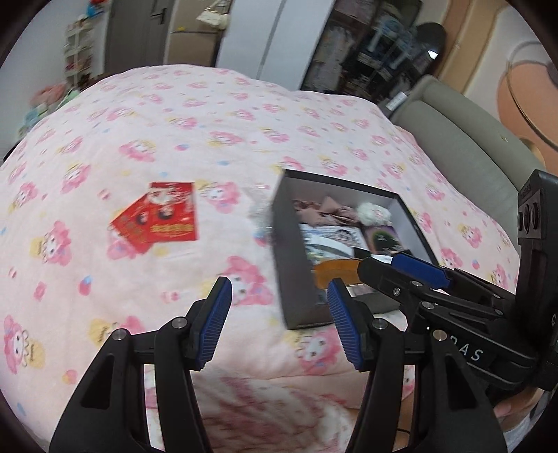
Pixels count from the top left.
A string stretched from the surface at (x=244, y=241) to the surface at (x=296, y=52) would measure 1837mm.
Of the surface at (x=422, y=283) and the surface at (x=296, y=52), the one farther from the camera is the surface at (x=296, y=52).
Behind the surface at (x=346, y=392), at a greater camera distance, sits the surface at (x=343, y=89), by 1448mm.
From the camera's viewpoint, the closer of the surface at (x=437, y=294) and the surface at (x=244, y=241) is the surface at (x=437, y=294).
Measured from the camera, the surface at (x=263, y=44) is 1306mm away.
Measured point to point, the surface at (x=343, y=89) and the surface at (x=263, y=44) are 863mm apart.
